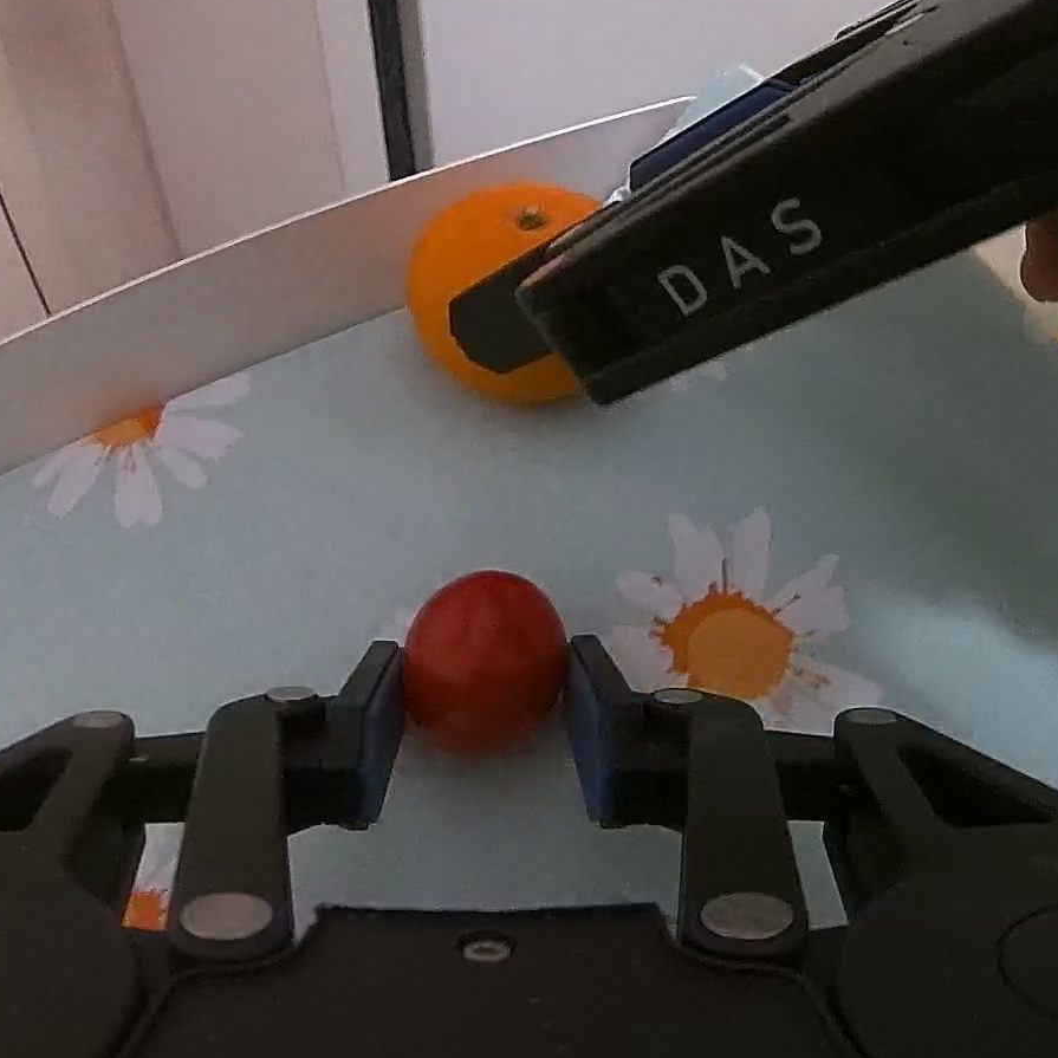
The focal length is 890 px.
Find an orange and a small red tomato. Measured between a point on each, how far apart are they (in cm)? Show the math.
Orange: at (488, 227), depth ≈ 20.4 cm
Small red tomato: at (482, 680), depth ≈ 13.5 cm
Offset across the image ≈ 8.9 cm
Depth offset = 20.4 - 13.5 = 6.9 cm
Distance = √(offset across the image² + depth offset²) = √(8.9² + 6.9²) = 11.3 cm
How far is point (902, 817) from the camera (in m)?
0.072
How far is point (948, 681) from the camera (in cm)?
16.4
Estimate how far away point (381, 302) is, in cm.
24.2
